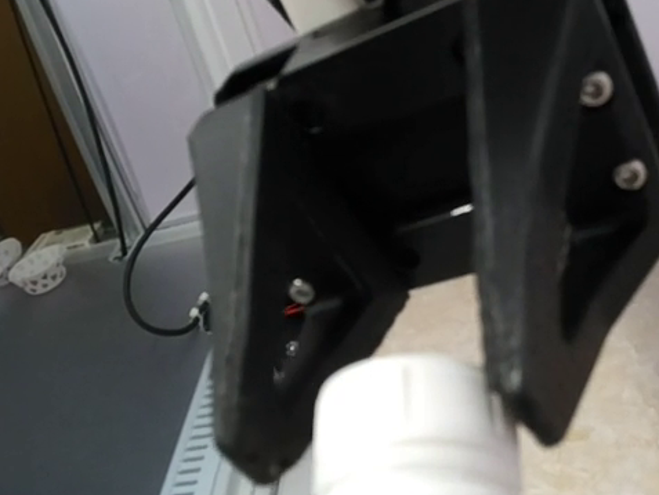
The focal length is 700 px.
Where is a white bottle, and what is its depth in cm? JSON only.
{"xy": [413, 436], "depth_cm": 8.4}
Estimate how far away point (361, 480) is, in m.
0.081
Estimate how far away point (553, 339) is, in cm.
9.6
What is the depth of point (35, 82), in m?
0.741
